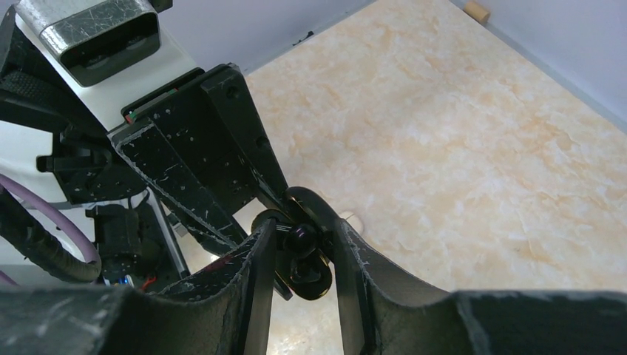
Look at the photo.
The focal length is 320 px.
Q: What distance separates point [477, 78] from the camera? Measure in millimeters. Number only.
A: 581
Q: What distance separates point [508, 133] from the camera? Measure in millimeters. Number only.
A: 530
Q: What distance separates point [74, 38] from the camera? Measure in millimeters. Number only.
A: 123
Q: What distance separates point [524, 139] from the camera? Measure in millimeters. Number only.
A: 521
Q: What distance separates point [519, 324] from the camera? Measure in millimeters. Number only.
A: 31
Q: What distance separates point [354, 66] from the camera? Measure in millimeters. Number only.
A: 632
